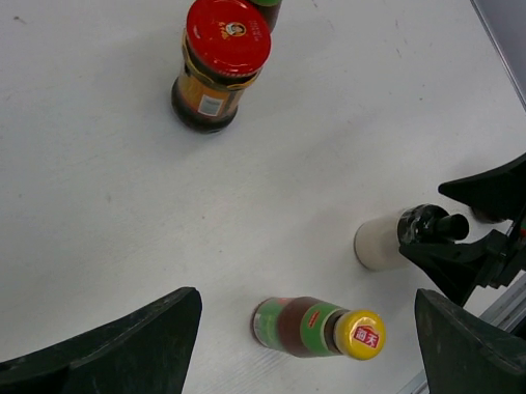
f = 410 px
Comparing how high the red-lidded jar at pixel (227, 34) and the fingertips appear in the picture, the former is higher.
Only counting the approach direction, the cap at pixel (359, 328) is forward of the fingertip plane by 4.8 cm.
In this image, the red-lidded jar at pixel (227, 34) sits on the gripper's left.
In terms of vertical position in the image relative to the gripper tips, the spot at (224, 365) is further down.
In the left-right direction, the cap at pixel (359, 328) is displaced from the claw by 3.1 cm to the right.
